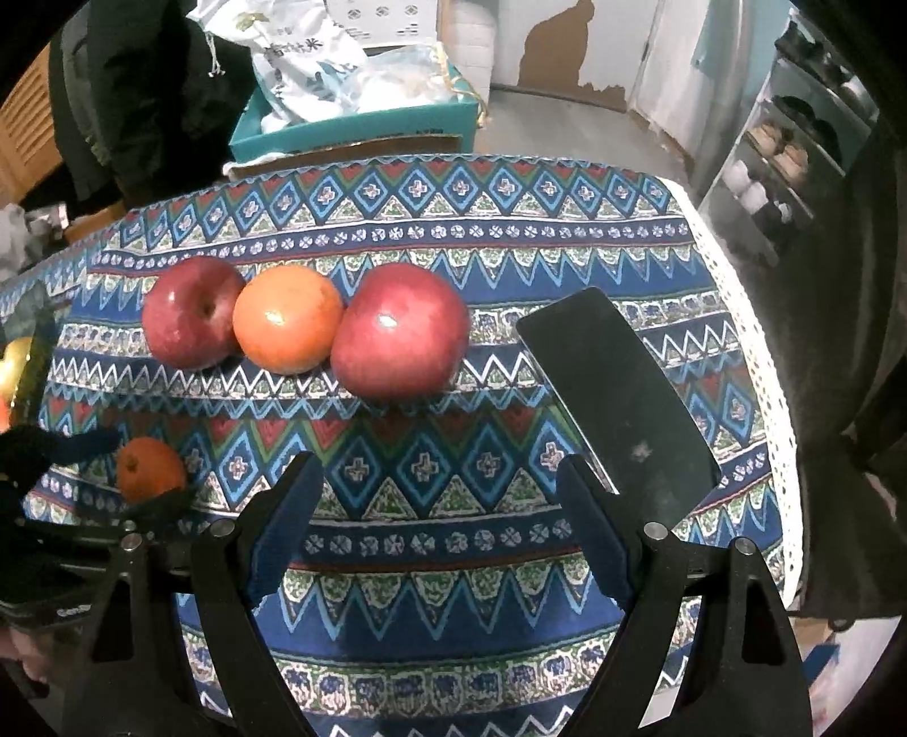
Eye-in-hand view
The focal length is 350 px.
Question: Looking from the teal box at (458, 116) in the image, is the dark red apple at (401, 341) up or down?
Answer: down

Question: Hey, can you tell me whether the teal box at (458, 116) is closer to the camera or farther from it than the dark red apple?
Answer: farther

Question: Is the dark red apple wider than what fits between fingers that open to 13cm?
Answer: nope

